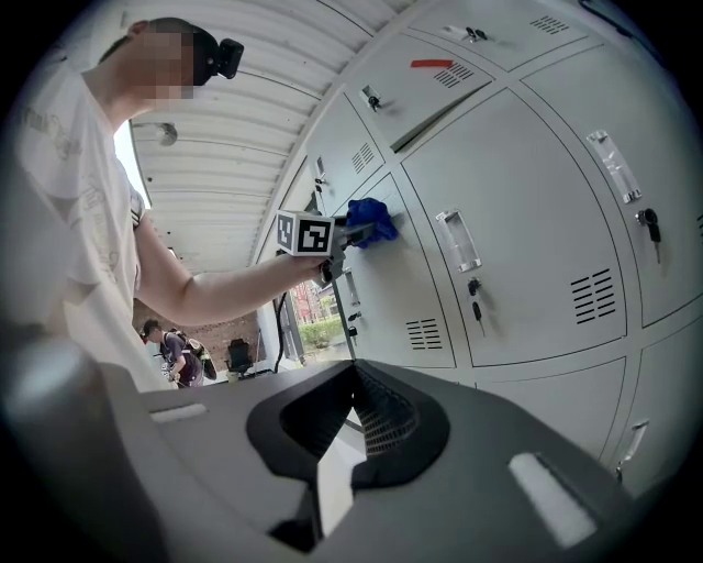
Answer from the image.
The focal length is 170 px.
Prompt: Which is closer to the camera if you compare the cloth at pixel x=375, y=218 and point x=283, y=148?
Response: The cloth at pixel x=375, y=218

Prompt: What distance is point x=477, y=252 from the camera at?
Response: 0.22 m

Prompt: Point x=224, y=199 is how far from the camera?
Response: 1.79 m

